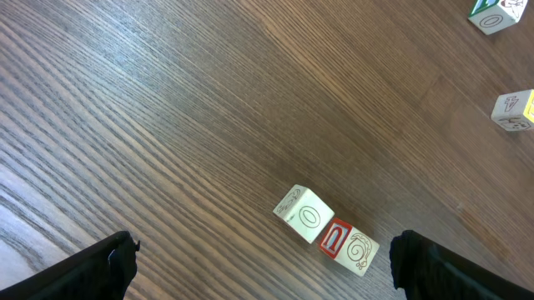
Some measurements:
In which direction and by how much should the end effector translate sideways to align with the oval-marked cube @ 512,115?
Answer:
right 24.5 cm
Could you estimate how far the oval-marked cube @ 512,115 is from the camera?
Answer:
26.8 cm
